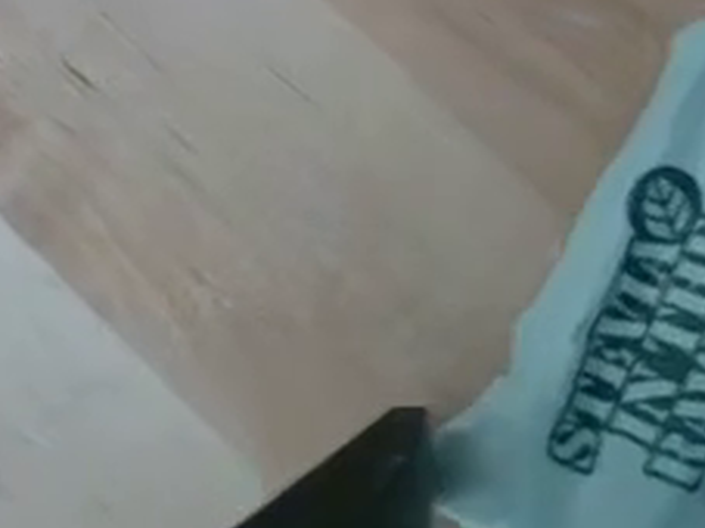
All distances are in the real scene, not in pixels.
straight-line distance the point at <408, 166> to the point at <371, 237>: 9 mm
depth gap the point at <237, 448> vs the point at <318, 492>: 25 mm
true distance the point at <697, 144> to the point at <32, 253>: 73 mm
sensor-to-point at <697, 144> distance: 102 mm
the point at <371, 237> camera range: 110 mm
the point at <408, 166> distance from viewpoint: 110 mm
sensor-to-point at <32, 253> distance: 117 mm
